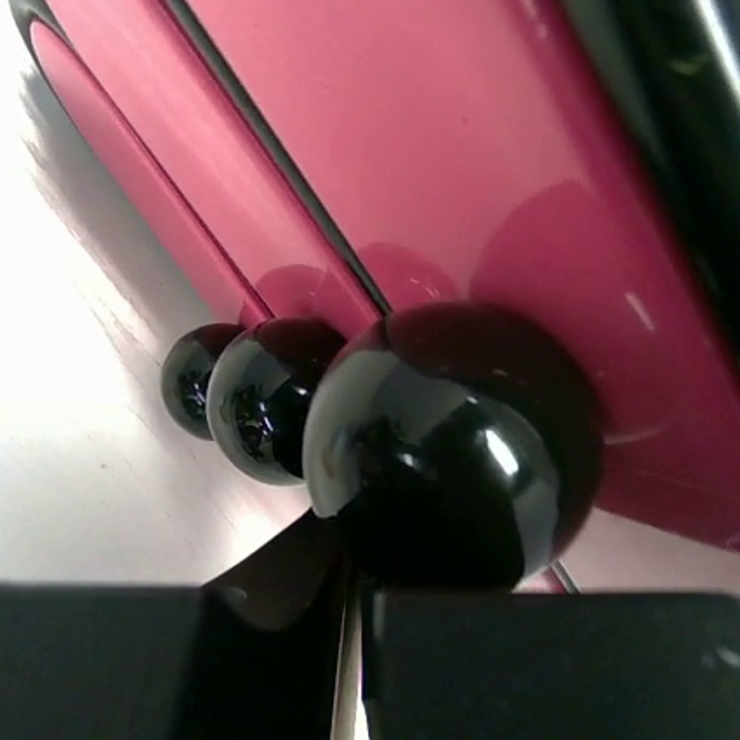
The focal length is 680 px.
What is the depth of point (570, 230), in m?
0.059
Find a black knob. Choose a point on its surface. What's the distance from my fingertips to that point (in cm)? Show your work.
Where the fingertips would meet: pixel (371, 471), depth ≈ 14.9 cm
Black knob: pixel (188, 363), depth ≈ 16.8 cm
Forward = object depth - fingertip depth = 16.8 - 14.9 = 1.9 cm
Right of the fingertips ≈ -4.6 cm
Down from the fingertips ≈ -2.5 cm
Straight-line distance = √(forward² + right² + down²) = √(1.9² + (-4.6)² + (-2.5)²) = 5.6 cm
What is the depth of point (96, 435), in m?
0.196
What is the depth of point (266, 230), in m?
0.126
